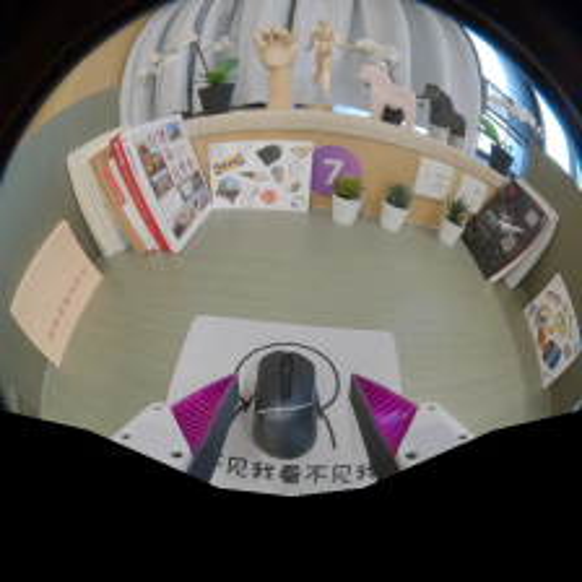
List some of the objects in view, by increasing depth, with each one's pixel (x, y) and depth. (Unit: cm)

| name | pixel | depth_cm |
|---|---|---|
| black computer mouse | [287, 404] | 17.3 |
| white mouse pad | [214, 346] | 24.9 |
| book | [157, 162] | 27.4 |
| white wall socket | [432, 180] | 36.4 |
| small potted succulent | [453, 222] | 38.5 |
| small potted succulent | [396, 203] | 38.6 |
| small potted succulent | [346, 190] | 38.8 |
| colorful sticker sheet | [263, 175] | 40.5 |

